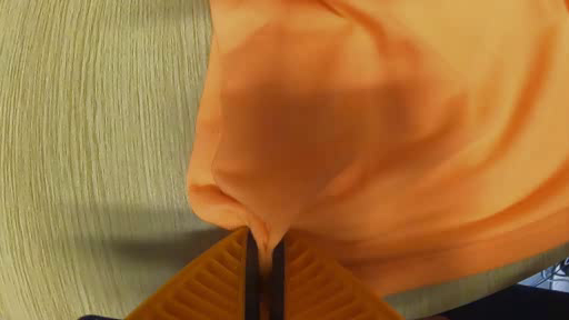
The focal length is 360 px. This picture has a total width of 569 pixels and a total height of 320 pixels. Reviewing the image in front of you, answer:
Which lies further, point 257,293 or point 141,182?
point 141,182

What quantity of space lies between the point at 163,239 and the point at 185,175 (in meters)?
0.037

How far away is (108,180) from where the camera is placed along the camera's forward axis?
16.1 cm

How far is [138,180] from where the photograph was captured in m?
0.162

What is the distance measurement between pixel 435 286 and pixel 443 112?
9.9cm

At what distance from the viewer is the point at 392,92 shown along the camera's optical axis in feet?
0.521

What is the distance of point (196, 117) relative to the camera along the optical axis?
0.165m

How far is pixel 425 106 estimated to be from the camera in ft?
0.517

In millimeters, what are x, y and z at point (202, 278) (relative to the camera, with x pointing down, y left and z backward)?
(48, 27, -117)

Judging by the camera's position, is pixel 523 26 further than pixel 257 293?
Yes

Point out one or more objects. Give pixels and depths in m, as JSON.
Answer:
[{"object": "orange polo shirt", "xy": [397, 26], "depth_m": 0.162}, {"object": "wooden table", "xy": [41, 57], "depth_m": 0.168}]

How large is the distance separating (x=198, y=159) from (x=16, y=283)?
0.477 ft

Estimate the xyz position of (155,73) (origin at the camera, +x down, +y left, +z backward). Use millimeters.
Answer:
(-48, 66, -167)

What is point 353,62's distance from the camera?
16.1 centimetres

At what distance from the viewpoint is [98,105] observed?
0.165 meters

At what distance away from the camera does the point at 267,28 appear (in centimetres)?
16.4

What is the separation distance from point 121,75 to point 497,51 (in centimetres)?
20.6

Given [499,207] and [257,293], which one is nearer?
[257,293]
